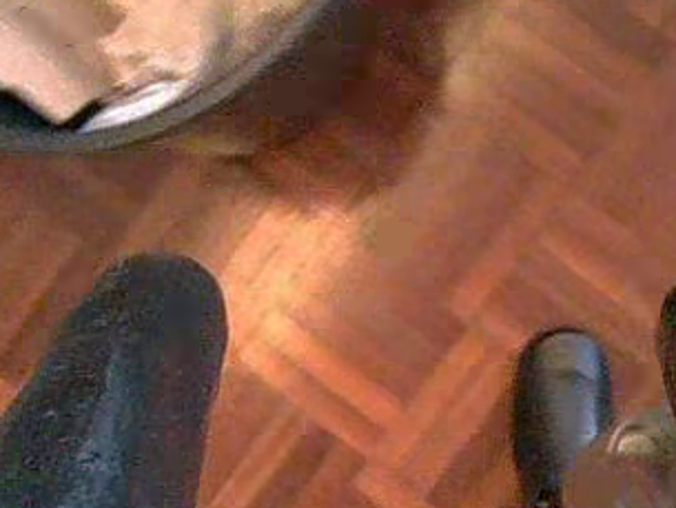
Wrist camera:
- camera range to pixel (391,351): 63.8 cm.
- spatial distance pixel (189,120) to pixel (380,484): 34.0 cm.
- pixel (546,398) depth estimate: 57.9 cm.
- farther one between pixel (380,484) and pixel (189,120): Pixel (380,484).
